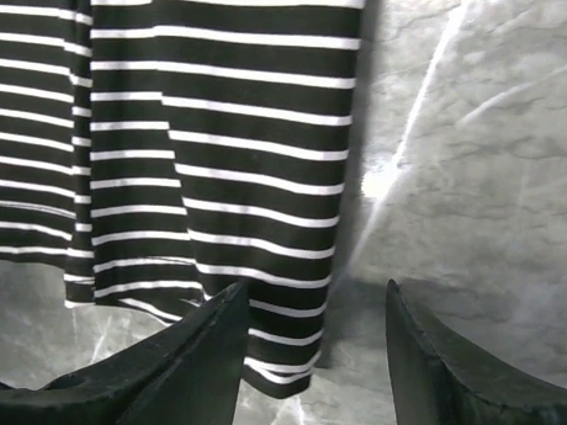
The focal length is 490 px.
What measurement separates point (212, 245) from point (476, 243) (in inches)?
3.18

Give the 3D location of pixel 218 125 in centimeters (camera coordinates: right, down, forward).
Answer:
(-1.9, -2.6, 14.7)

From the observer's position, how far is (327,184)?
0.136 meters

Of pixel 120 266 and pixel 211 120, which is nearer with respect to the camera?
pixel 211 120

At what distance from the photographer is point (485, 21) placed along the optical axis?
0.114 metres

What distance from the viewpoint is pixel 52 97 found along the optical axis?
197 mm

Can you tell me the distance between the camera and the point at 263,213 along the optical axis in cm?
14.8

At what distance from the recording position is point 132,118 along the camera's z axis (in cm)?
17.4

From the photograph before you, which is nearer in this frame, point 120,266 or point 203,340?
point 203,340

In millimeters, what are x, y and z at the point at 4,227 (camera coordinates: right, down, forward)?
(-125, 7, 229)

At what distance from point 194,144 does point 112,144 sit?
0.138 ft

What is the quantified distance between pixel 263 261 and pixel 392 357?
49 millimetres

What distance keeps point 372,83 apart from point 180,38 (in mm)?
57

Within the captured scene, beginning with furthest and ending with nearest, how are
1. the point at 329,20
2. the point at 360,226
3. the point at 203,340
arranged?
the point at 360,226
the point at 329,20
the point at 203,340

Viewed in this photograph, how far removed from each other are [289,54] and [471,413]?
10.5 cm

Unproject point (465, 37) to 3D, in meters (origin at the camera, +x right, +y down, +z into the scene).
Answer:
(0.045, -0.043, 0.118)

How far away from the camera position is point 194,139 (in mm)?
152

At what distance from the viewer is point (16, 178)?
8.50 inches

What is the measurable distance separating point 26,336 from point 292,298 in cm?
19.4

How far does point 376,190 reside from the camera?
14.1 cm

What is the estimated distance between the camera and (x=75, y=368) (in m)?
0.257

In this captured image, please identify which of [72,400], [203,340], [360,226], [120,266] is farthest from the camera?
[120,266]

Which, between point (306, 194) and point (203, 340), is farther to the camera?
point (306, 194)
